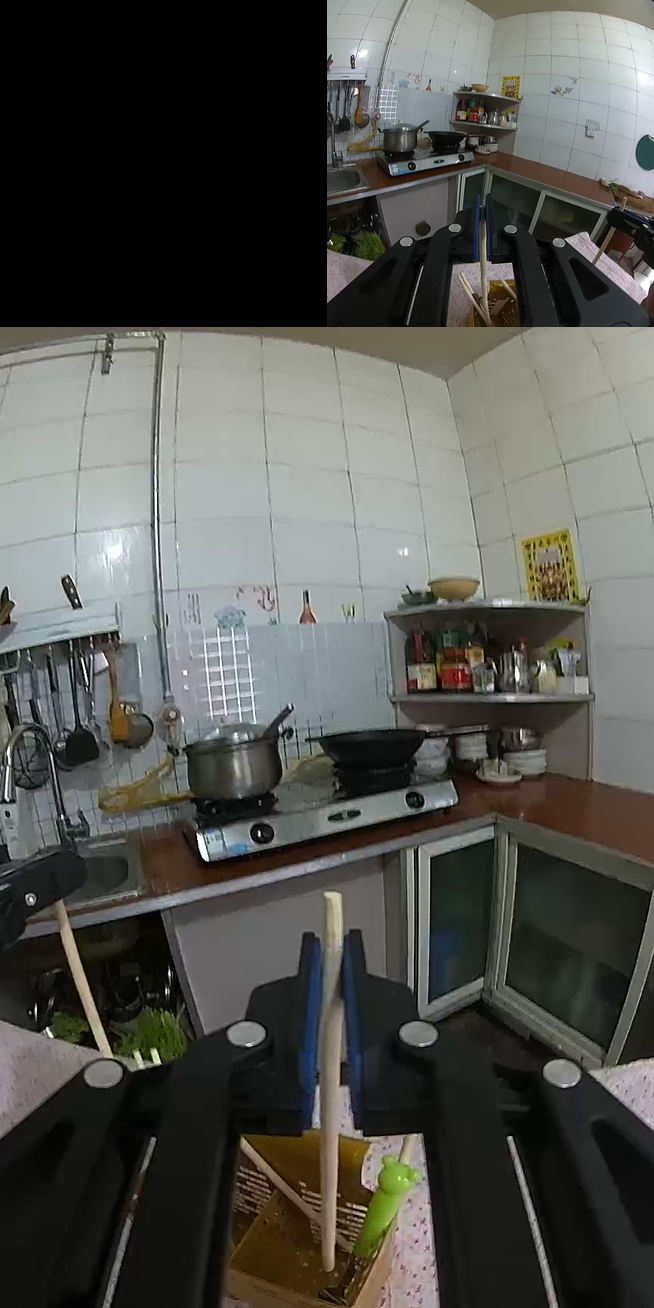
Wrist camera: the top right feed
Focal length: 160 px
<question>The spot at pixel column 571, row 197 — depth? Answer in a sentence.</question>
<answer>Along the camera's viewing axis, the spot at pixel column 571, row 197 is 94.8 centimeters out.</answer>
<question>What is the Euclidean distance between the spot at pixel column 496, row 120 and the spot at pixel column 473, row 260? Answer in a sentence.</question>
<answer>distance from the spot at pixel column 496, row 120 to the spot at pixel column 473, row 260 is roughly 162.7 centimeters</answer>
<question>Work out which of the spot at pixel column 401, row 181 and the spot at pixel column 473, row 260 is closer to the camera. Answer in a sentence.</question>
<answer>When the spot at pixel column 401, row 181 and the spot at pixel column 473, row 260 are compared by distance to the camera, the closer is the spot at pixel column 473, row 260.</answer>
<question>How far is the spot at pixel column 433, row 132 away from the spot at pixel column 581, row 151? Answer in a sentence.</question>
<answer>A string stretched from the spot at pixel column 433, row 132 to the spot at pixel column 581, row 151 would measure 138.8 centimeters.</answer>
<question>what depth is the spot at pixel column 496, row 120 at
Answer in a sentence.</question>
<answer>The estimated depth of the spot at pixel column 496, row 120 from the camera is 160.9 centimeters.</answer>
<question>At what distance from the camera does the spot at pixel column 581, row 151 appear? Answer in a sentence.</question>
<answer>From where the picture was taken, the spot at pixel column 581, row 151 is about 136.7 centimeters away.</answer>
